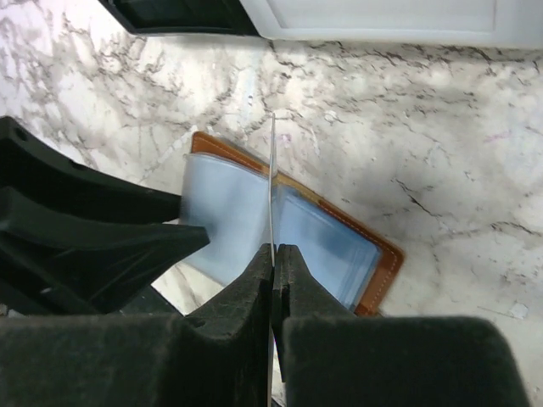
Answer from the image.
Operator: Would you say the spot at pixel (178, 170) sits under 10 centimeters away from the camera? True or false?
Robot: False
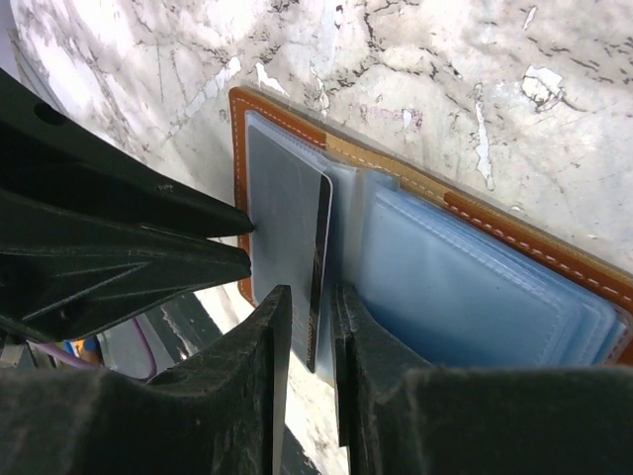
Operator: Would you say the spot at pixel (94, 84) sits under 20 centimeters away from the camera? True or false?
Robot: False
